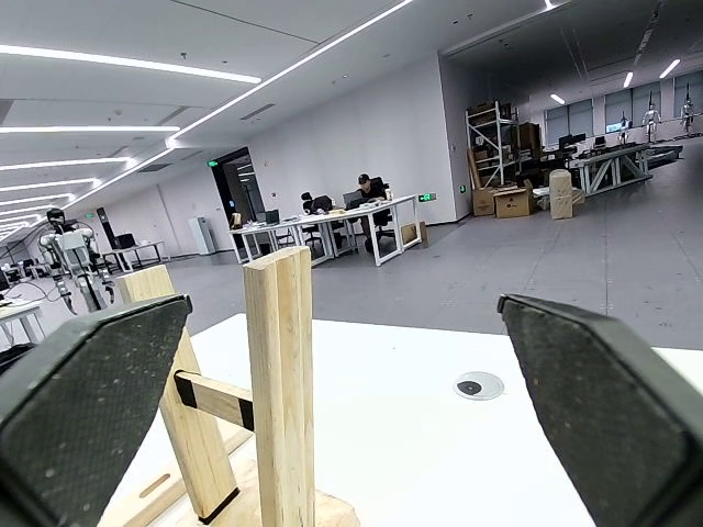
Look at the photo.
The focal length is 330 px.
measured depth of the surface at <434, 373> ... 17.8 in.
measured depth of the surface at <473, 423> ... 13.9 in.
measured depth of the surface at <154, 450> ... 17.0 in.
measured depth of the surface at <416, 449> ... 13.3 in.
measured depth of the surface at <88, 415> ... 2.5 in.
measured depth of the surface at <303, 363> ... 7.8 in.
